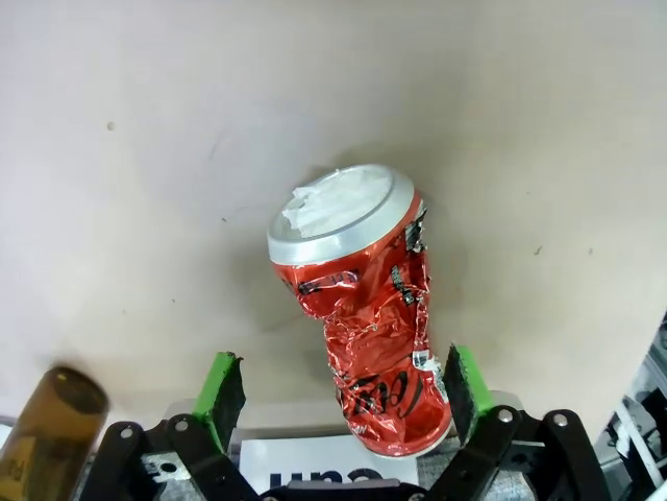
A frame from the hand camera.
Estimate the distance from the camera to point (153, 112). (in cm)
Answer: 12.9 cm
How far is point (587, 462) from where the picture was taken, in cm?
Answer: 6.8 cm
In this picture, how far from the camera is point (224, 472), in cm?
Answer: 7.6 cm
Point (28, 433) vs point (460, 97): is the first one nearer the camera?
Answer: no
Could you check if point (469, 106) is closer to the camera than 22 cm?
Answer: yes
How far does point (28, 433) sit from point (153, 112), in cm?
Answer: 19.5 cm
Find the depth of point (392, 211). (in cm)
Answer: 10.9 cm
